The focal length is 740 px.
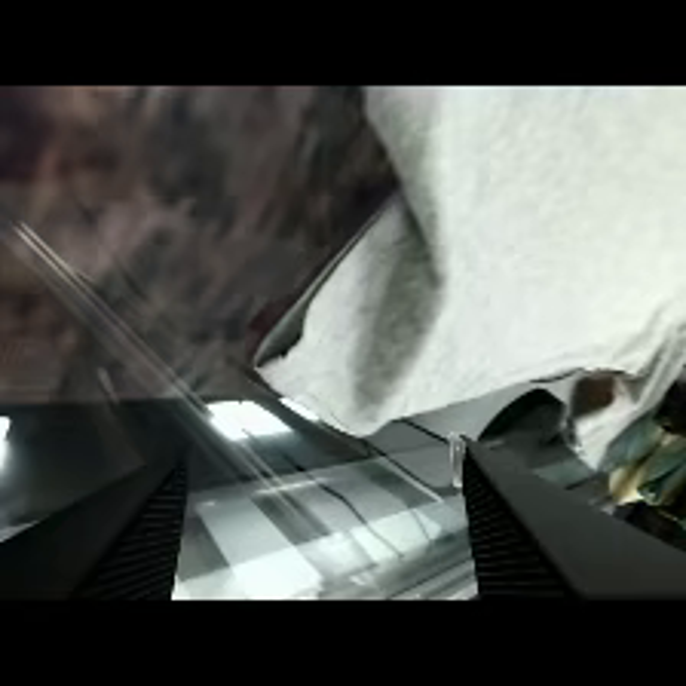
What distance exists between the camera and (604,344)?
1.565 ft

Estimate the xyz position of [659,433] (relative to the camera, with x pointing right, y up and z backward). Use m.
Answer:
(0.428, -0.099, -0.923)

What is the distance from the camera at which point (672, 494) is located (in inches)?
37.05

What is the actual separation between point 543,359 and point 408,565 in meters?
0.167

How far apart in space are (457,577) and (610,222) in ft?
1.018

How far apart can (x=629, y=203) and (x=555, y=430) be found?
0.754ft

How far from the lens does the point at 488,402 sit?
17.12 inches

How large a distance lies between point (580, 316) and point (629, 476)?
0.643 metres

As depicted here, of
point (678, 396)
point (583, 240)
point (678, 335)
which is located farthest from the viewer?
point (678, 396)

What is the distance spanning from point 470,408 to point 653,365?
242mm

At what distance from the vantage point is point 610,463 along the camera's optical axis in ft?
2.696

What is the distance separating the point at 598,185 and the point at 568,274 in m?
0.051

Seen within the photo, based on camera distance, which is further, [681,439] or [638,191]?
[681,439]

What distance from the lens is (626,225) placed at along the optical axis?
1.262 feet

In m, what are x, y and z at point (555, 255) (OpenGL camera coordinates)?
(0.111, 0.047, -0.347)

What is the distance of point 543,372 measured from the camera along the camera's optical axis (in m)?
0.437

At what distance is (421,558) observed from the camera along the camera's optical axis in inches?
19.69

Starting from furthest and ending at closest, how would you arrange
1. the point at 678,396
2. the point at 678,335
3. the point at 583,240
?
the point at 678,396
the point at 678,335
the point at 583,240

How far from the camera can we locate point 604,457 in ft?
2.465

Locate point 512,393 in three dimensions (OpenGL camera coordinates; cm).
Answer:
(11.9, -2.4, -45.3)

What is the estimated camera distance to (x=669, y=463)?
3.111 feet

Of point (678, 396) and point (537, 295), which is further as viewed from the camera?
point (678, 396)

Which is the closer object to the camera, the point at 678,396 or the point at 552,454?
the point at 552,454
